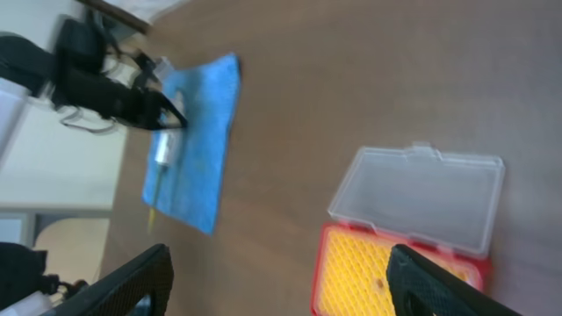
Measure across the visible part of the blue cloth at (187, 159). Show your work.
Actual span ≈ 30.4 cm
Opposite edges: (178, 218), (204, 65)
Span in pixels = √((204 − 178)² + (218 − 65)²) = 155 px
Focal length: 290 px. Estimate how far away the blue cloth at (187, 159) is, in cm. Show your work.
Distance from the camera = focal length × actual span ÷ span in pixels = 290 × 30.4 ÷ 155 = 56.9 cm
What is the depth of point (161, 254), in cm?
9.3
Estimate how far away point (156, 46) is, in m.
0.758
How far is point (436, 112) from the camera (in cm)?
26.7
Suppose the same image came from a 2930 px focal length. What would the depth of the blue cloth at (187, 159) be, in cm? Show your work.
Distance from the camera = focal length × actual span ÷ span in pixels = 2930 × 30.4 ÷ 155 = 574.7 cm
